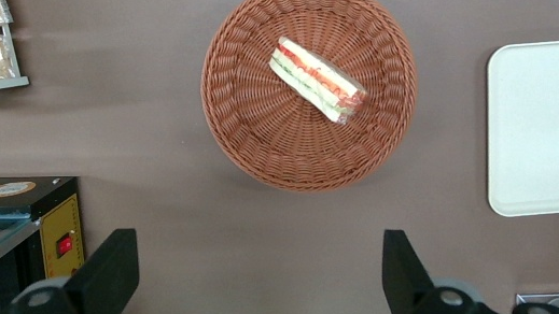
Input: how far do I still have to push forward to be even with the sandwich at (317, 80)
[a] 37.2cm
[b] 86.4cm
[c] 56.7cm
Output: [a]
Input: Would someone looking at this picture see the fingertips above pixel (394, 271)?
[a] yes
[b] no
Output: [a]
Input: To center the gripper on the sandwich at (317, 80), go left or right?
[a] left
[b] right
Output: [b]
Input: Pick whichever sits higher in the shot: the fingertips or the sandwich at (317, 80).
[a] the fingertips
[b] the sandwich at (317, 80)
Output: [b]
